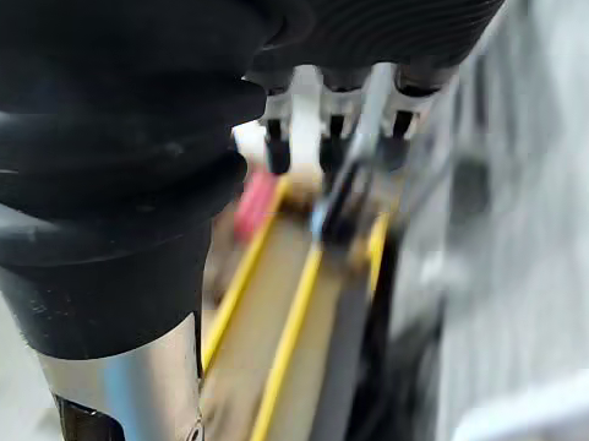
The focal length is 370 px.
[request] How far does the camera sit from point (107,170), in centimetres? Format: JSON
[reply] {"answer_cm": 5.2}
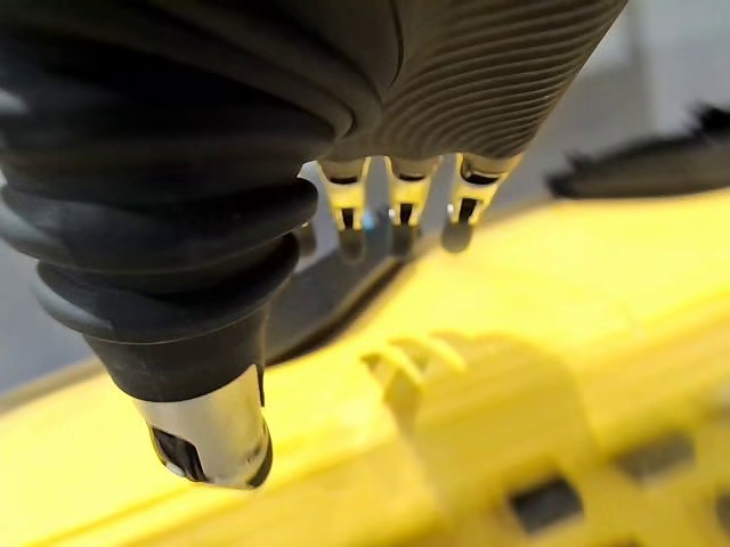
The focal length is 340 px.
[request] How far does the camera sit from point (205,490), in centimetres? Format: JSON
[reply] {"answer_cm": 15.3}
